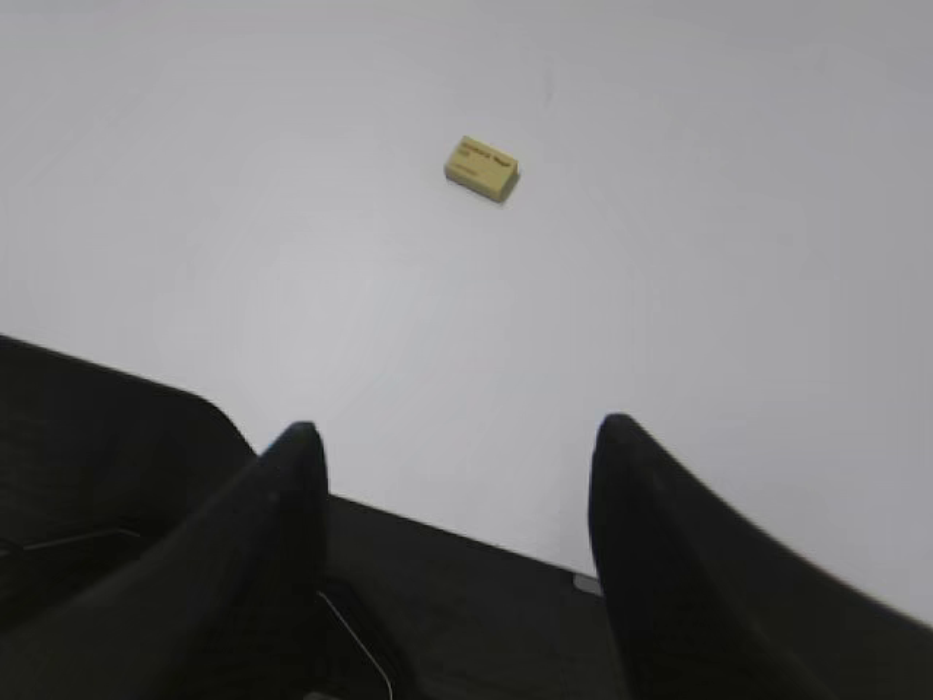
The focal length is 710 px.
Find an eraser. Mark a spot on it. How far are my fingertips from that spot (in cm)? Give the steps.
Where the fingertips would meet: at (462, 473), depth ≈ 12.1 cm
Eraser: at (477, 166), depth ≈ 35.8 cm
Forward = object depth − fingertip depth = 35.8 − 12.1 = 23.7 cm
Right of the fingertips ≈ 0.5 cm
Down from the fingertips ≈ -10.4 cm
Total distance = √(forward² + right² + down²) = √(23.7² + 0.5² + (-10.4)²) = 25.9 cm
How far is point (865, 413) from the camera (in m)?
0.328
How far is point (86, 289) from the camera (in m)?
0.346
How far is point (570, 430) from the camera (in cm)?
32.5
